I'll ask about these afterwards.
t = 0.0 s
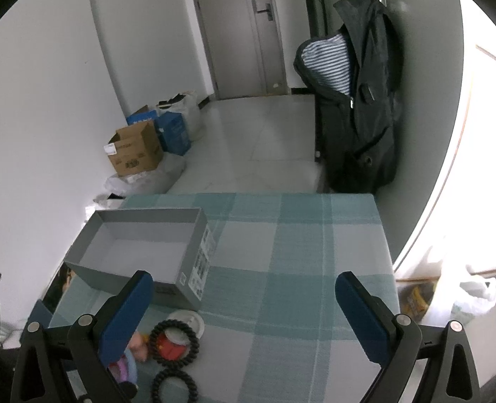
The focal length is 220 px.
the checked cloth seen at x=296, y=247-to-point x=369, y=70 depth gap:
4.9 cm
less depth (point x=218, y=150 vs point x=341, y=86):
point x=341, y=86
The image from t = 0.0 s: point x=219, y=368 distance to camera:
15.2 cm
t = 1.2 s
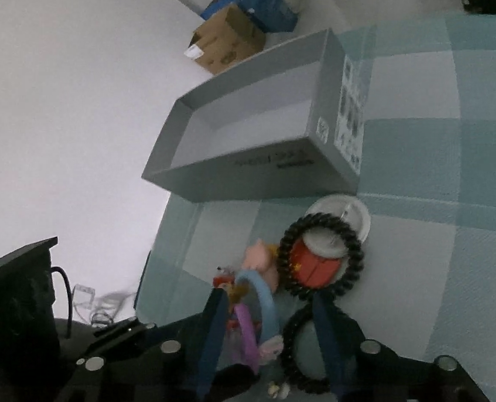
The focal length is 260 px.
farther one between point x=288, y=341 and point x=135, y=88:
point x=135, y=88
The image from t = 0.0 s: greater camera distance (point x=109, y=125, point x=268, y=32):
point x=268, y=32
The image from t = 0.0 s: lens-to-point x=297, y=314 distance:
18.4 cm
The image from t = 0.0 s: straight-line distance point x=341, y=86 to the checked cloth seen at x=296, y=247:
32.2 cm
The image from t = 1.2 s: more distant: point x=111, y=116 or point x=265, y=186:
point x=111, y=116
